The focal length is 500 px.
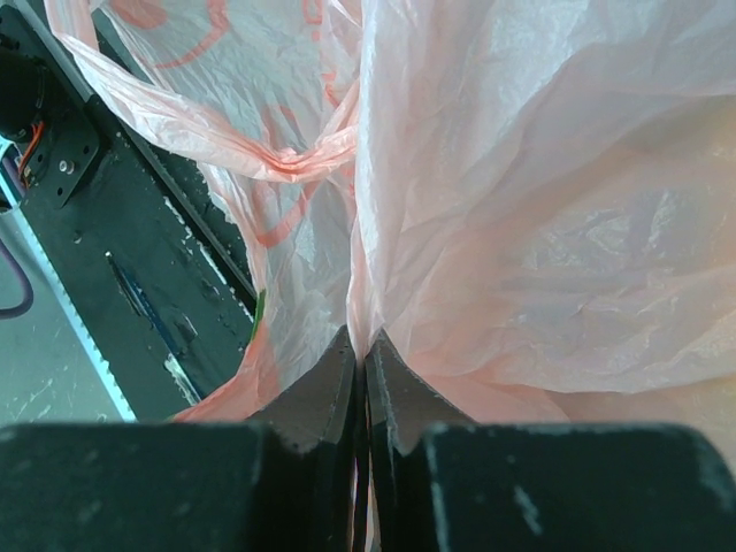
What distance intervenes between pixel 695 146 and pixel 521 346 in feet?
0.358

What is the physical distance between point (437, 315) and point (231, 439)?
193mm

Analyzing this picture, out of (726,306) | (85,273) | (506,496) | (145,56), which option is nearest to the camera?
(506,496)

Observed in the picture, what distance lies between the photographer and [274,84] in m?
0.286

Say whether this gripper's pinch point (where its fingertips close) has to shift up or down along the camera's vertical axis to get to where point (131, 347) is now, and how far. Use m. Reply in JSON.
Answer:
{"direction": "down", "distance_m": 0.031}

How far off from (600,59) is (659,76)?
0.025 meters

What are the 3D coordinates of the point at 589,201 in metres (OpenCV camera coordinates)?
(0.095, -0.032, 0.212)

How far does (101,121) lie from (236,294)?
18.0cm

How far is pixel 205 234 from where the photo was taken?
12.58 inches

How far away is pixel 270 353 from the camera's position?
0.897ft

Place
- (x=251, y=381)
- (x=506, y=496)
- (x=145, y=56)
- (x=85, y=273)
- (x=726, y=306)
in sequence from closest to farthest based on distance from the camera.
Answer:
1. (x=506, y=496)
2. (x=726, y=306)
3. (x=251, y=381)
4. (x=145, y=56)
5. (x=85, y=273)

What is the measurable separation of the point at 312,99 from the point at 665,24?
0.167 m

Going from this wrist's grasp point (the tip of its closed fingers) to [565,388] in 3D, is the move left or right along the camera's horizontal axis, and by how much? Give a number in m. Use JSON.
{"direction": "right", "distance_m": 0.087}

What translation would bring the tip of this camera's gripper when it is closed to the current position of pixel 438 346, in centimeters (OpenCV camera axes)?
(3.3, 1.4, 7.3)

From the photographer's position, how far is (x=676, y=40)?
7.83 inches

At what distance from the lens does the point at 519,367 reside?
220 mm

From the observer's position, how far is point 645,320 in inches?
8.03

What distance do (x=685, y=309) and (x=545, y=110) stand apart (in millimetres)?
99

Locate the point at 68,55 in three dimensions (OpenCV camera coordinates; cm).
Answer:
(-23.8, -17.5, 39.0)

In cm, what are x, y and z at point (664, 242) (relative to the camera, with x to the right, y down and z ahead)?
(12.1, -1.4, 20.3)

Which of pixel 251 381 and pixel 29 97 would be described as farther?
pixel 29 97

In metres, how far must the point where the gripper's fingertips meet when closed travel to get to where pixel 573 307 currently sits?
0.110

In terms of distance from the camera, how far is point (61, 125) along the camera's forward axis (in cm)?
37.0

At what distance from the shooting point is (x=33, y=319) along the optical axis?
15.17 inches

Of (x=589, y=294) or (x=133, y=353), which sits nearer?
(x=589, y=294)

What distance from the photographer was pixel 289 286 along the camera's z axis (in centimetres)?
26.6
